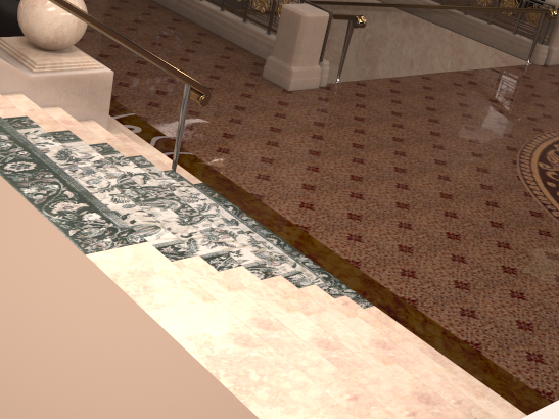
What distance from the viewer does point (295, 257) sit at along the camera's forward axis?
19.6 feet

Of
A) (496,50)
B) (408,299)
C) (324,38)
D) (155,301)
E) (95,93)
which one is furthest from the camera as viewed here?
(496,50)

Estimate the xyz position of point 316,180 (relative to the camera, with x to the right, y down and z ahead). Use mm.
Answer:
(304, -241, 7592)

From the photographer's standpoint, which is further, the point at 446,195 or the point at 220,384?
the point at 446,195

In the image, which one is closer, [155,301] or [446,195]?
[155,301]

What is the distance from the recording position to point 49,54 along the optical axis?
255 inches

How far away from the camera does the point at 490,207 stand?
7.80m

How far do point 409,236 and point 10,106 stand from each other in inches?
124

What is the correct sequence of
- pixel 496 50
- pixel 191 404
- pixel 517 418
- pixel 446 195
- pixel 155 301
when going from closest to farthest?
pixel 191 404 < pixel 155 301 < pixel 517 418 < pixel 446 195 < pixel 496 50

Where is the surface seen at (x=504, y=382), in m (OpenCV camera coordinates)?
(1.33, 1.03, 5.42)

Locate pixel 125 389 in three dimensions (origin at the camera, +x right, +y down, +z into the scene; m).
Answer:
(-0.54, 0.63, 3.09)

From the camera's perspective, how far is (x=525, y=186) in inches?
332

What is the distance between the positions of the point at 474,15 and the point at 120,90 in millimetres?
8079

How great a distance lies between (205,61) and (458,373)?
18.9 ft

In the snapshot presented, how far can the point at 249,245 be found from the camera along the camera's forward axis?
17.5ft

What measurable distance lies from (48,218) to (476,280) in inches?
138

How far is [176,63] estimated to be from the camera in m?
9.69

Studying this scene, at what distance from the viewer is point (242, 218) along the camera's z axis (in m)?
6.34

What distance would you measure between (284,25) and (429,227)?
131 inches

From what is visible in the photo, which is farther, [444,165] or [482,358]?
[444,165]

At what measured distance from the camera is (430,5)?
44.4ft

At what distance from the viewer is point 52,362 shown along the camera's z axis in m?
3.15

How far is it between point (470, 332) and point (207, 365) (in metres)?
2.95
